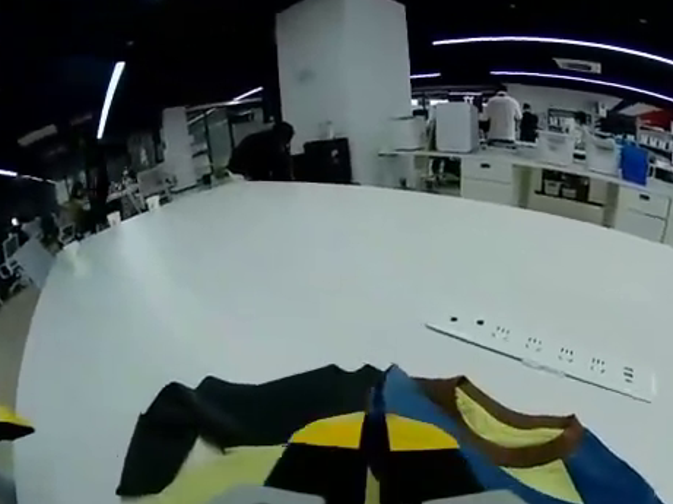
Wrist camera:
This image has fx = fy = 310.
- Which object lies further away from the lens, the white power strip at (542, 352) or the garment at (221, 417)?
- the white power strip
- Which object lies further away from the lens, the brown collar at (510, 417) or the point at (389, 139)?
- the point at (389, 139)
- Which object lies further away from the lens, the point at (489, 133) or the point at (227, 256)?
- the point at (489, 133)
- Which object lies further away from the lens, the point at (203, 332) or the point at (486, 256)?
- the point at (486, 256)
- Which object lies further away from the lens, the point at (457, 157) or the point at (561, 246)?
- the point at (457, 157)
